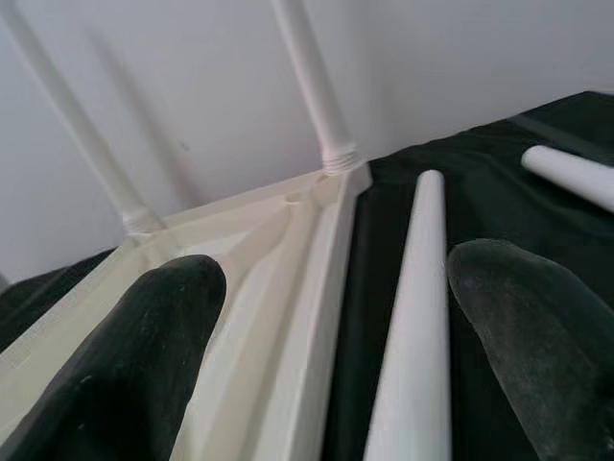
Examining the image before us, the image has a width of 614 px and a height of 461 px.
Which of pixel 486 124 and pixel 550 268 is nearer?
pixel 550 268

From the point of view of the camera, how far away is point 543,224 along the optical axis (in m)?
0.30

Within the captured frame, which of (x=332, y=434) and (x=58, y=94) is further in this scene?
(x=58, y=94)

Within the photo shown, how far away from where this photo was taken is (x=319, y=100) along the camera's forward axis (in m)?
0.47

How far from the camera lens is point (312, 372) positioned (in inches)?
9.30

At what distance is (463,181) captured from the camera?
0.42 meters

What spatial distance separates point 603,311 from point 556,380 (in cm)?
1.4

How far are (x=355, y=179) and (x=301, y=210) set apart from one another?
3.44 inches

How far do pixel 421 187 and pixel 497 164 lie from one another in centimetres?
9.7

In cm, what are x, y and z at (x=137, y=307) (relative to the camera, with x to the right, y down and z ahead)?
(-3.0, 1.4, 6.8)

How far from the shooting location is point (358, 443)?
0.638 feet

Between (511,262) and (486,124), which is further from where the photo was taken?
(486,124)

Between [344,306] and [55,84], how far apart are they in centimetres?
49.1

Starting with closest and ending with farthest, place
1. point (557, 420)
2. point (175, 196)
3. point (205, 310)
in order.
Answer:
point (557, 420), point (205, 310), point (175, 196)

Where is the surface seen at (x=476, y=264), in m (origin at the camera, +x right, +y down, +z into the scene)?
(0.039, 0.009, 0.088)

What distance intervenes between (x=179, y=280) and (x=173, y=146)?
62.7 centimetres

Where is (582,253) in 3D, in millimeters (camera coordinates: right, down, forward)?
(187, 18, 261)

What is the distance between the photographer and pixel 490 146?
0.48 metres

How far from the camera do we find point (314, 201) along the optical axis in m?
0.50

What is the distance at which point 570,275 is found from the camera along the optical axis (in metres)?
0.07

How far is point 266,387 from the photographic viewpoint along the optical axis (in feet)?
0.81

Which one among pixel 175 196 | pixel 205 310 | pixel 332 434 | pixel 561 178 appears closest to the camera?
pixel 205 310
